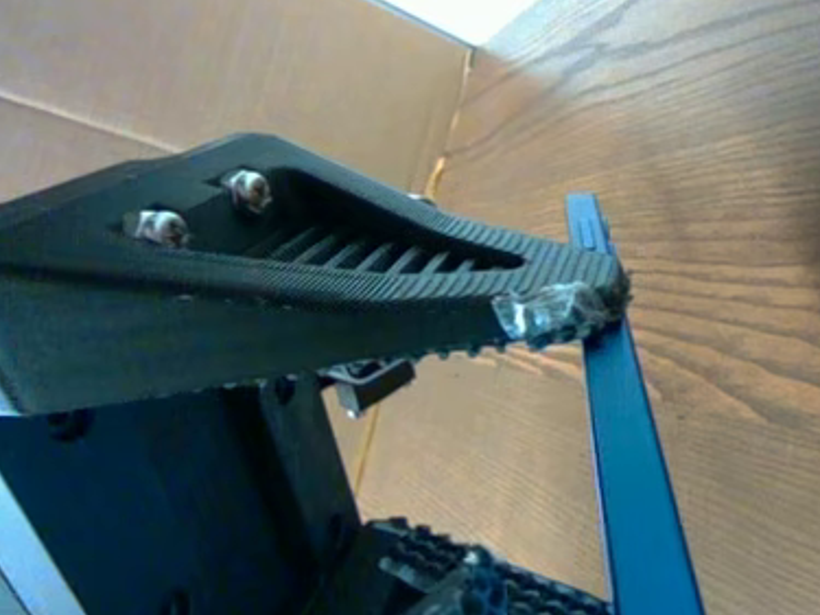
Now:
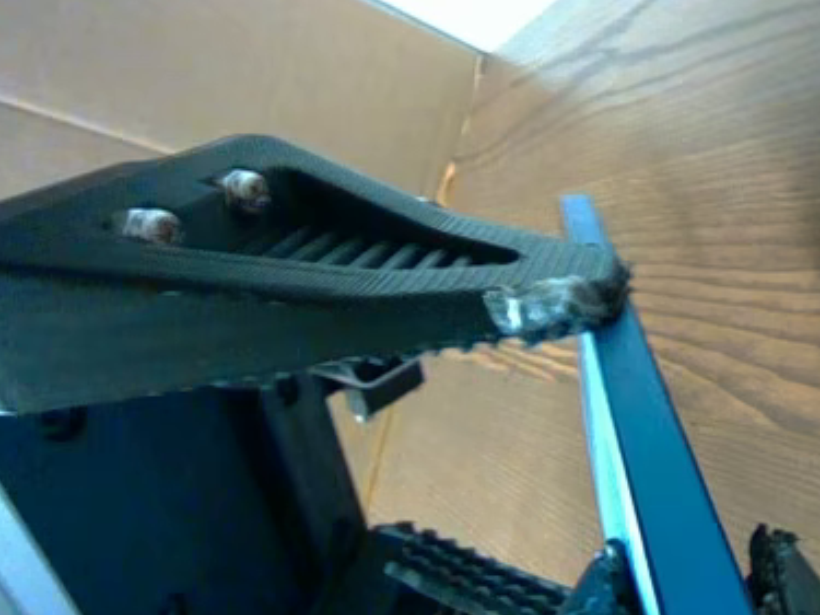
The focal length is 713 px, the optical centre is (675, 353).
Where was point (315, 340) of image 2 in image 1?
moved
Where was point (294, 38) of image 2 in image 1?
[281, 29]
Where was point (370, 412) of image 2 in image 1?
[361, 407]
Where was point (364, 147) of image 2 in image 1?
[352, 140]
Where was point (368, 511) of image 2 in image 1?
[358, 505]
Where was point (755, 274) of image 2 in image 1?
[743, 270]
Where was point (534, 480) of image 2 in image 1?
[523, 474]
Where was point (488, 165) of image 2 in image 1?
[477, 159]
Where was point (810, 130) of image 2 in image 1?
[798, 127]
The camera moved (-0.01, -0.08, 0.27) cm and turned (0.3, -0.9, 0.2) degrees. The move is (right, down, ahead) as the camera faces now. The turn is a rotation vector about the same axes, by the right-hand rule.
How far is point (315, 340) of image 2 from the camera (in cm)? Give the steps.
In image 1: it moved, so can't triangulate
Depth ≈ 8.9 cm
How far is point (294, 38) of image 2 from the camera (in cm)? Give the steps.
In image 1: (281, 29)
Lens distortion: small
With the camera's turn undone = (281, 29) rotated by (-0.3, 0.9, -0.2) degrees = (295, 38)
Parallax in x = 295 − 294 = 1 px, too small to triangulate
Depth ≈ 69.8 cm
